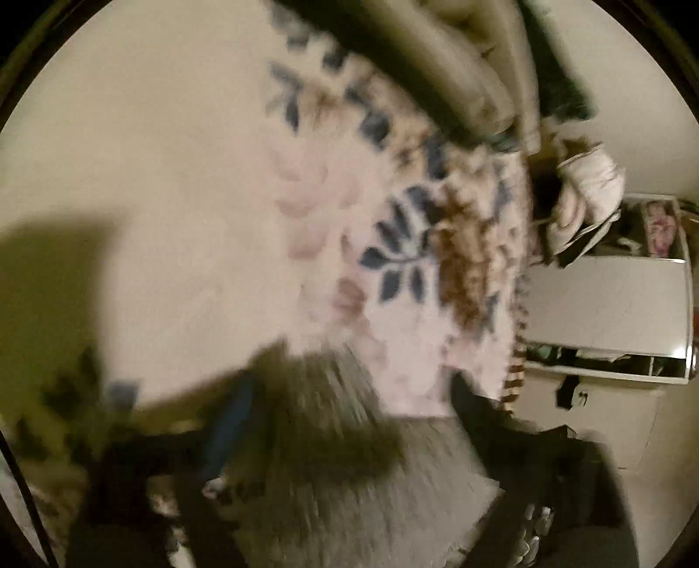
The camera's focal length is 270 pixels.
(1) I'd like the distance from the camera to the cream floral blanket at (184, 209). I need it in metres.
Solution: 0.092 meters.
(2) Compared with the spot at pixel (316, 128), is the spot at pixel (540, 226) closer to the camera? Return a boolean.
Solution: False
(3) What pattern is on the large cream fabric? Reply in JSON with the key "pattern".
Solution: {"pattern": "flowers and leaves"}
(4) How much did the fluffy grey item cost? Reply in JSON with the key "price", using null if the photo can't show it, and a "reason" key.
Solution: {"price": null, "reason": "A photo can't show what the item cost."}
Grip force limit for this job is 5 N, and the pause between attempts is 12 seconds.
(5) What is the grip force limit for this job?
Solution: 5 N
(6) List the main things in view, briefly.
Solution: Patterned blanket, fluffy grey item, folded fabric, white cabinet, gripper
